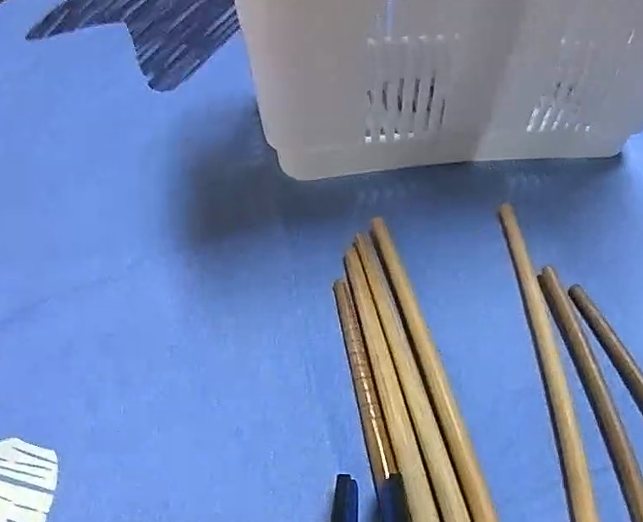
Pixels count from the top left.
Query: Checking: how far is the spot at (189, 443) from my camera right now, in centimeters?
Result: Approximately 13.5 centimeters.
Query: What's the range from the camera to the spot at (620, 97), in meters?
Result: About 0.144 meters.
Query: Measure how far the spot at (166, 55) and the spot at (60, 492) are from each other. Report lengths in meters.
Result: That's roughly 0.186 meters.
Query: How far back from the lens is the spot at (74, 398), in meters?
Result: Maybe 0.144 meters.
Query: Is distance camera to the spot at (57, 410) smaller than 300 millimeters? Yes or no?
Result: Yes
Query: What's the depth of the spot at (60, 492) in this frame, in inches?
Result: I'd say 5.1 inches.
